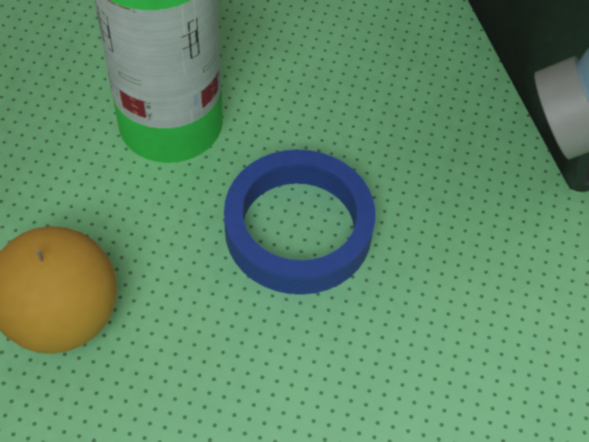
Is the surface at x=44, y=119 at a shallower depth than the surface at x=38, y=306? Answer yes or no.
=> no
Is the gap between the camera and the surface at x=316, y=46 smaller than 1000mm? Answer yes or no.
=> yes
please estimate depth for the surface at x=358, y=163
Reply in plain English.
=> 696mm, roughly.
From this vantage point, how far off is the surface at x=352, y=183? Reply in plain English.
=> Roughly 657mm from the viewpoint.
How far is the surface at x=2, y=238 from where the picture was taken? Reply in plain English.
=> The camera is 652mm from the surface at x=2, y=238.
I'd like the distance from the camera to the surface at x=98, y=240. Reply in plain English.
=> Approximately 654mm.
